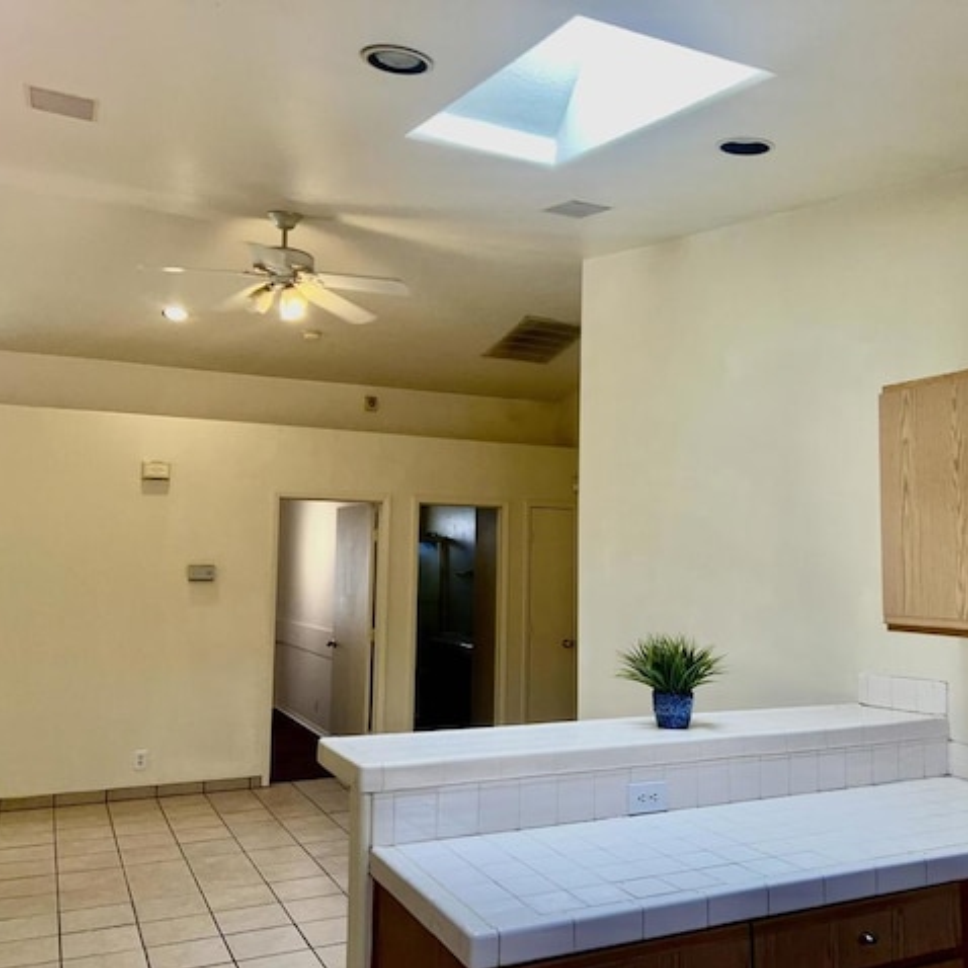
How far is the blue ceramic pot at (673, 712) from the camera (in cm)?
258.2
